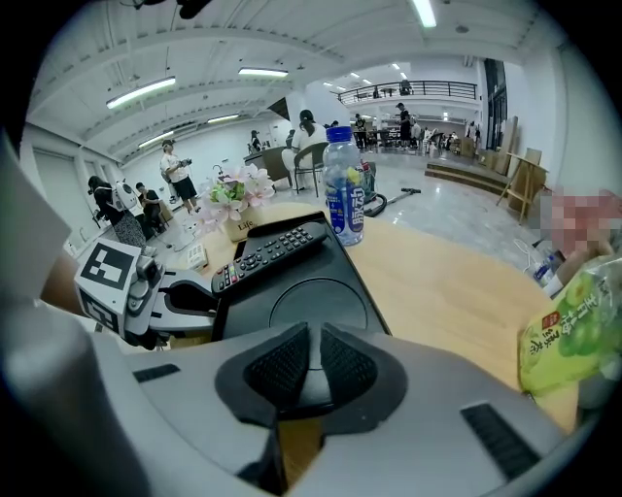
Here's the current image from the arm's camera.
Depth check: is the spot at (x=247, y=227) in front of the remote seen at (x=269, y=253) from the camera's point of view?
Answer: Nope
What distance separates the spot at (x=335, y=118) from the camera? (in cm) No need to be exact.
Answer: The depth is 404 centimeters.
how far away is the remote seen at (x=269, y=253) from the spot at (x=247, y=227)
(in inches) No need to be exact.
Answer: 10 inches or so.
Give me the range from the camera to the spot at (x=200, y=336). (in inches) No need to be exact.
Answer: It's roughly 5 inches from the lens.
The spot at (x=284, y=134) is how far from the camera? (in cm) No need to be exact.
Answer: 514 centimeters.
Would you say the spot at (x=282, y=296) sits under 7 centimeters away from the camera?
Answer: Nope
